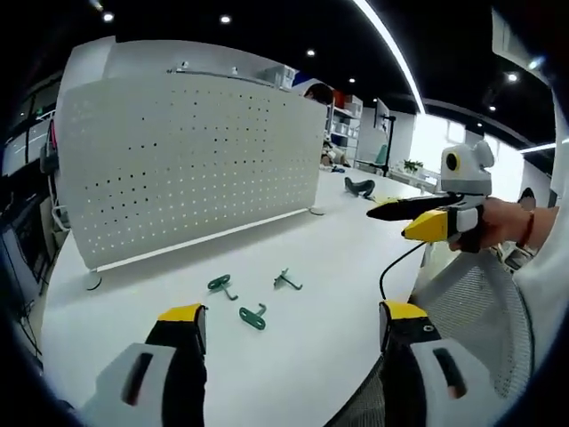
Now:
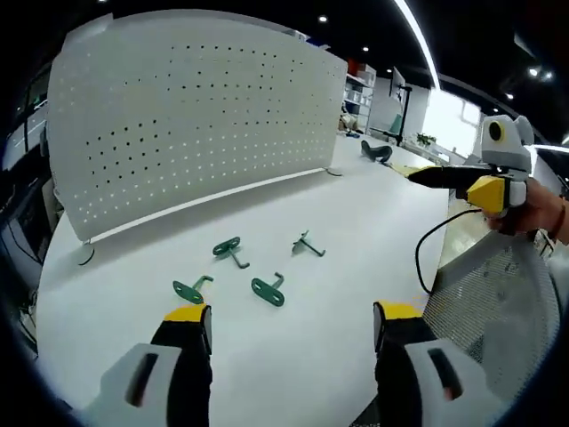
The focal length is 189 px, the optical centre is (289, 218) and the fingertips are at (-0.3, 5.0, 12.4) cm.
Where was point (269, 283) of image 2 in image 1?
[254, 311]
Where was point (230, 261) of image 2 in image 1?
[222, 294]
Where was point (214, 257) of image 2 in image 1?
[209, 290]
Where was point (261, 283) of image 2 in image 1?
[247, 311]
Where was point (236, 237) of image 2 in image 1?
[226, 275]
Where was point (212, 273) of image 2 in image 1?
[207, 303]
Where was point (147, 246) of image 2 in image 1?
[150, 279]
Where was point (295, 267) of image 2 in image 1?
[277, 299]
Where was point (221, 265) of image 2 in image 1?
[215, 297]
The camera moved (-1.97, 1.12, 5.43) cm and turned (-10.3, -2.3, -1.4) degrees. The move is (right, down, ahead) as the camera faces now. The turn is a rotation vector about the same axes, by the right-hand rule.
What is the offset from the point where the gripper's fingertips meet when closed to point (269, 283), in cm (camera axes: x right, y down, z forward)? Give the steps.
Same point in image 1: (254, 311)
Lens distortion: too large to triangulate
Estimated depth ≈ 22.6 cm
Right of the camera ≈ -2.5 cm
Down from the camera ≈ 8.2 cm
Offset = (right, down, depth) − fingertips = (-2.5, 8.2, 22.6) − (-0.3, 5.0, 12.4) = (-2.2, 3.2, 10.2) cm
Between the fingers? no
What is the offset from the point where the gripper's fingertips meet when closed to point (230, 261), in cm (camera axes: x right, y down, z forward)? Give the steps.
Same point in image 1: (222, 294)
Lens distortion: small
With the camera's turn undone = (222, 294) rotated by (10.3, 2.3, 1.4) degrees = (232, 255)
Shift in y = 255 − 261 = -6 px, too small to triangulate
Estimated depth ≈ 24.7 cm
Right of the camera ≈ -8.1 cm
Down from the camera ≈ 5.9 cm
Offset = (right, down, depth) − fingertips = (-8.1, 5.9, 24.7) − (-0.3, 5.0, 12.4) = (-7.8, 0.9, 12.3) cm
Between the fingers? no
